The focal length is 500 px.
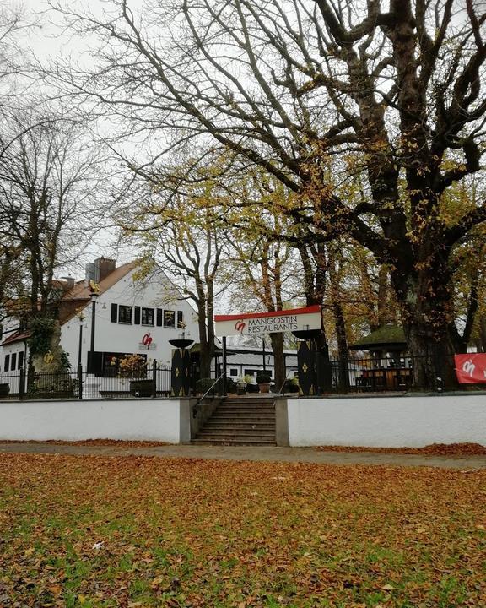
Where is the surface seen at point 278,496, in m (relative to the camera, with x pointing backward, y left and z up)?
(-7.41, -0.51, -2.82)

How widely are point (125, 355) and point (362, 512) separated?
28526 millimetres

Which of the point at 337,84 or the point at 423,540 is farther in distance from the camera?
the point at 337,84

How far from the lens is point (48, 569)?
470 cm

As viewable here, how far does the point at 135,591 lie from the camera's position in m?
4.20

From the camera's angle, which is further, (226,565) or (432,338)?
(432,338)

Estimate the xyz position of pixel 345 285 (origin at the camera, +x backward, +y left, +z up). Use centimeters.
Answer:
(-2453, -498, 92)

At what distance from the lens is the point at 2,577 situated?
4.54 meters

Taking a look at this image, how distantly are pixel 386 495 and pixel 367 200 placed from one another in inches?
401

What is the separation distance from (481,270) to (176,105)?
38.0 ft

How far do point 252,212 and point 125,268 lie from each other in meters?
25.3

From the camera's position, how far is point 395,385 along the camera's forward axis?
17.0m

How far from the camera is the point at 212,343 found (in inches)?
1080

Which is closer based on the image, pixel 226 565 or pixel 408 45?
pixel 226 565

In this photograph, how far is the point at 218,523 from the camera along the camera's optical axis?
603 centimetres

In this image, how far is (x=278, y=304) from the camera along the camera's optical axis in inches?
877

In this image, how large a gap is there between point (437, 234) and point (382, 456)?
5.60 meters

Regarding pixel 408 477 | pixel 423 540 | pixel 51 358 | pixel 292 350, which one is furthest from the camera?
pixel 292 350

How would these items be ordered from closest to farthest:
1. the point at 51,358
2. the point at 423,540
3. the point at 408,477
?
1. the point at 423,540
2. the point at 408,477
3. the point at 51,358

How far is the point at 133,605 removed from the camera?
12.9 ft

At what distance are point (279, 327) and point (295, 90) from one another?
6676mm

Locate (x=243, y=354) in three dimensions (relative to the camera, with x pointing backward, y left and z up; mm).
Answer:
(-41562, -35, -4136)

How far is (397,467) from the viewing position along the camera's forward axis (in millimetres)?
9648
